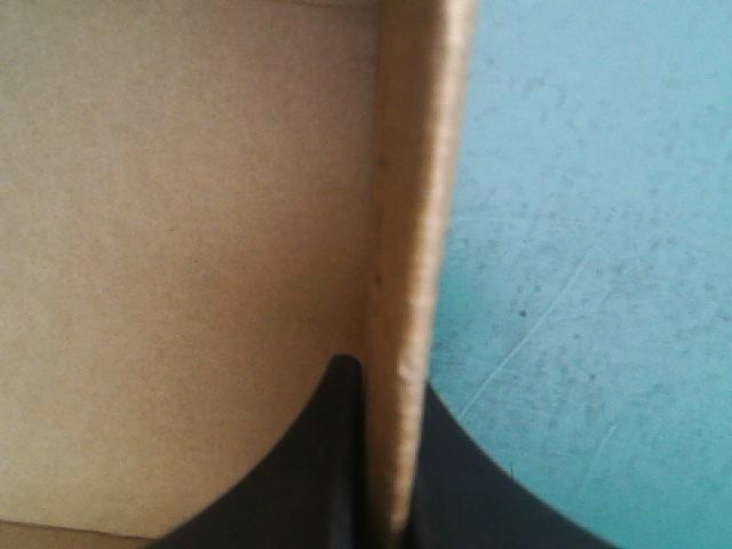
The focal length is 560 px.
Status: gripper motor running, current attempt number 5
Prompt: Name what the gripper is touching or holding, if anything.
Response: The edge of a brown cardboard wall

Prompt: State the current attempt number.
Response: 5

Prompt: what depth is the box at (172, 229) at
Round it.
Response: The camera is separated from the box at (172, 229) by 7 inches.

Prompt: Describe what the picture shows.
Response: A close-up from above shows dark gripper fingers on either side of a brown cardboard box's wall, with a scuffed blue-green surface to the right.

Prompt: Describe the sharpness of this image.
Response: Somewhat blurry and grainy

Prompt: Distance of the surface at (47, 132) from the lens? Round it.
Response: The estimated depth of the surface at (47, 132) from the camera is 7 inches.

